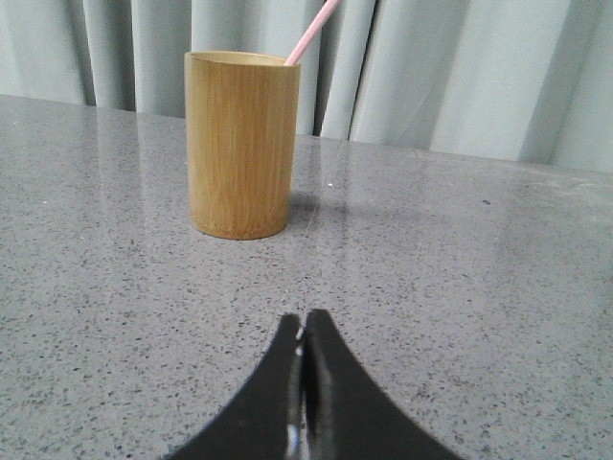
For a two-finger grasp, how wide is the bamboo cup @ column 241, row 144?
Around 0.076 m across.
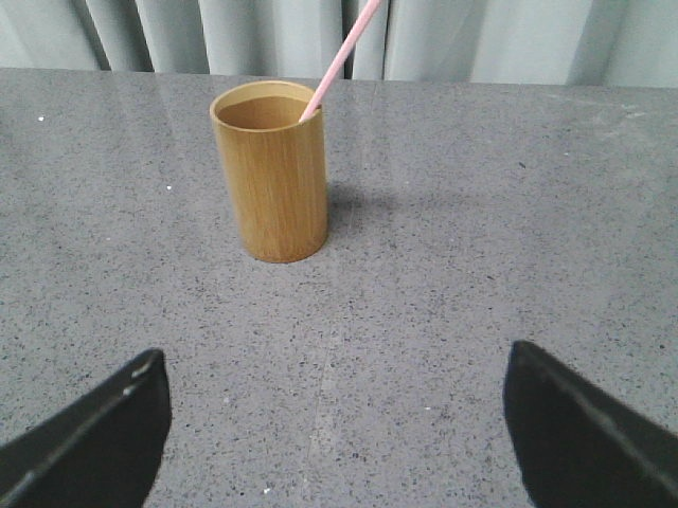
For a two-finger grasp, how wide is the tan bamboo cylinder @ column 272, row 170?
Around 0.075 m across.
